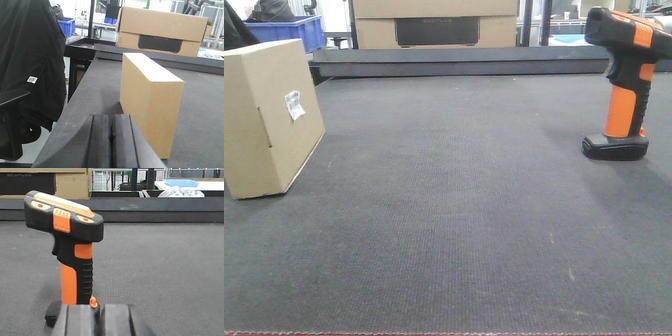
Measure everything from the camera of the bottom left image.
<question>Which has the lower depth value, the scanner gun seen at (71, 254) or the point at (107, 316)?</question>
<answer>the point at (107, 316)</answer>
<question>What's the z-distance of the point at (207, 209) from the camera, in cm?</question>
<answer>96.4 centimeters</answer>
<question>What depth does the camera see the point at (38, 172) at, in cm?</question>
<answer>93.2 centimeters</answer>
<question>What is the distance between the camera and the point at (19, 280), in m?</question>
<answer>0.545 meters</answer>
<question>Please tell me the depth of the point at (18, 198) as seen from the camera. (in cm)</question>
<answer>96.7 centimeters</answer>
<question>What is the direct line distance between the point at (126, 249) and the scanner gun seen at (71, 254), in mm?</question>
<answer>381 millimeters</answer>
